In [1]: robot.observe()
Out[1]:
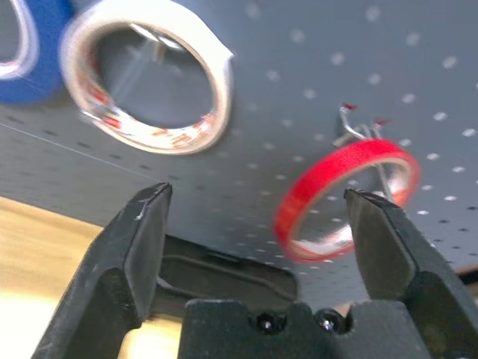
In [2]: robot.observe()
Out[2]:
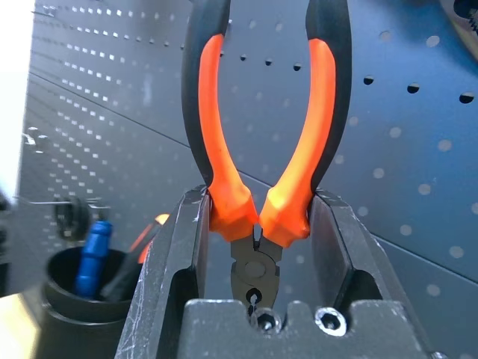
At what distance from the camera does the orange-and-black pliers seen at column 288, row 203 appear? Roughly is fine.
100 mm

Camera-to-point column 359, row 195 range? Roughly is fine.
184 mm

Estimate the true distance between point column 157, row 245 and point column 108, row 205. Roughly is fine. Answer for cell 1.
223 mm

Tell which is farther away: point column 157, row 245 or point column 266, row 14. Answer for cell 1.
Point column 266, row 14

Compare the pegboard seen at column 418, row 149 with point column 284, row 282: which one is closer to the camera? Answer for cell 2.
The pegboard seen at column 418, row 149

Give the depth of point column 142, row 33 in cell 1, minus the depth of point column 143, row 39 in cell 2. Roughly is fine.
-169 mm

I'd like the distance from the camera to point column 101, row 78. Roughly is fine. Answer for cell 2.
372 mm

